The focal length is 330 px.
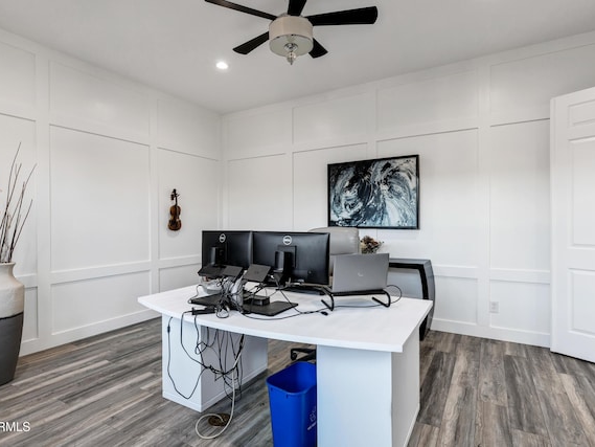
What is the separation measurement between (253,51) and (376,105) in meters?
1.58

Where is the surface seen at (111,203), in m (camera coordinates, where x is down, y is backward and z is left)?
(-0.22, -3.66, 2.09)

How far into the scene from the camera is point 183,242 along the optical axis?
4.49 metres

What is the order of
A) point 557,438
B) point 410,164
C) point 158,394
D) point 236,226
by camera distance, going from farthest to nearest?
1. point 236,226
2. point 410,164
3. point 158,394
4. point 557,438

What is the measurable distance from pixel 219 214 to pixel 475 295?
3598 millimetres

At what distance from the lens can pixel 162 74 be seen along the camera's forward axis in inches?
147

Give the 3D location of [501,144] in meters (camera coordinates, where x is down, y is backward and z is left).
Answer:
(-0.79, -3.36, -2.05)

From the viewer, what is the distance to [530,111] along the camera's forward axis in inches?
127

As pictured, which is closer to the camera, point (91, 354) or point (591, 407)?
point (591, 407)

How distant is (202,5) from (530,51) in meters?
3.06

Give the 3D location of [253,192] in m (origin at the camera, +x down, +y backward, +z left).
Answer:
(-0.47, -4.92, 0.66)

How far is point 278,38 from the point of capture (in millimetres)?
2234

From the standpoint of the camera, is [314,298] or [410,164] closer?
[314,298]

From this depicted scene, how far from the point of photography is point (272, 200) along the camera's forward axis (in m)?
4.76

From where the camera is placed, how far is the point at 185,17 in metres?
2.68

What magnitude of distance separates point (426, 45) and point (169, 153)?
323 cm

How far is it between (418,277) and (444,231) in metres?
0.61

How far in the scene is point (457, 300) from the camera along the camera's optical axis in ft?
11.8

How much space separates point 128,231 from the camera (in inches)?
150

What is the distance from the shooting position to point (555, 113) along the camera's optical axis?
3000mm

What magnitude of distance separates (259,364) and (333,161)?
2633 mm

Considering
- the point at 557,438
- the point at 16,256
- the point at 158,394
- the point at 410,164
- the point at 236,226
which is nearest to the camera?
the point at 557,438

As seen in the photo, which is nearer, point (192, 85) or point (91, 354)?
point (91, 354)
